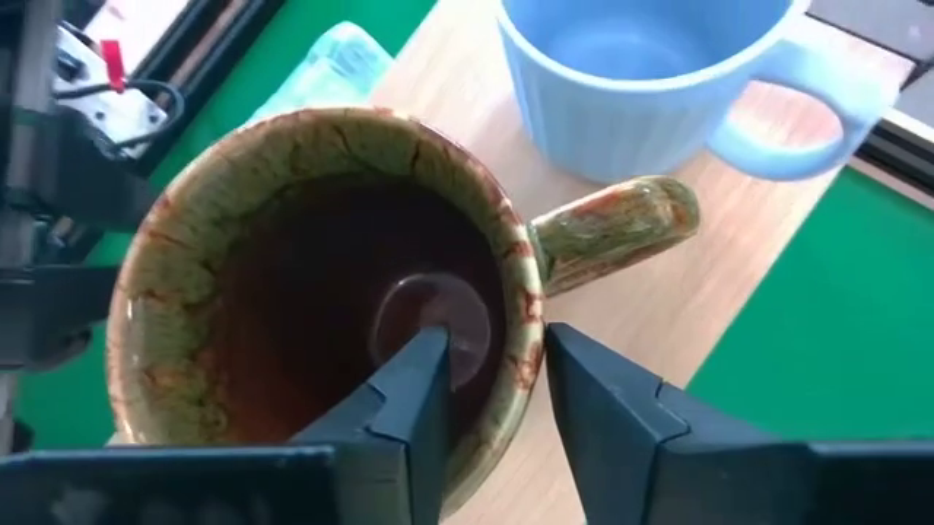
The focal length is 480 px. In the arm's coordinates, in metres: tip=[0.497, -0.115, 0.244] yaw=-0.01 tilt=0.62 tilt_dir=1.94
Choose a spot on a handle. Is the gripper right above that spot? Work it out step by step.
Handle: pixel (613, 219)
Where the gripper would land: (512, 344)
Offset right in the picture ≈ 0.025 m
Offset up in the picture ≈ 0.032 m
Picture right, in the arm's axes = (cos(yaw), sin(yaw)) = (cos(-0.01), sin(-0.01)) = (1.000, -0.010)
Picture up, in the arm's axes = (-sin(yaw), cos(yaw)) = (0.010, 1.000)
Move = offset right * picture right + offset up * picture up = 0.025 * (1.000, -0.010) + 0.032 * (0.010, 1.000) = (0.025, 0.032) m
Goal = tip + move = (0.497, -0.115) + (0.025, 0.032) = (0.522, -0.083) m
Distance to move = sqrt(0.025^2 + 0.032^2) = 0.041 m
Lined up (within 0.02 m)? 0.041 >= 0.02, so no
